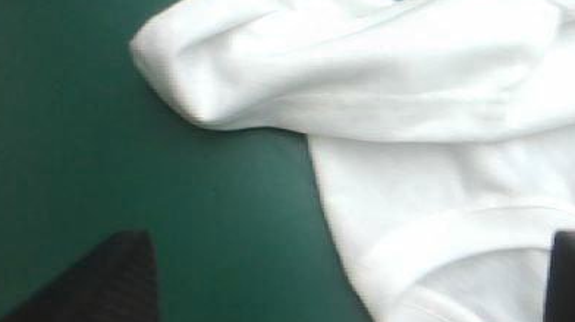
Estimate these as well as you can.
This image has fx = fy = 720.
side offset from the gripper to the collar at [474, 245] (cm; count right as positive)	5.6
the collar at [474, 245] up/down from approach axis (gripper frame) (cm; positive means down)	11.1
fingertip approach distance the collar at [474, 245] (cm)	18.2
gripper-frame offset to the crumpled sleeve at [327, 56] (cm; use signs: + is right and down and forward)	-1.0, 2.6, 20.1
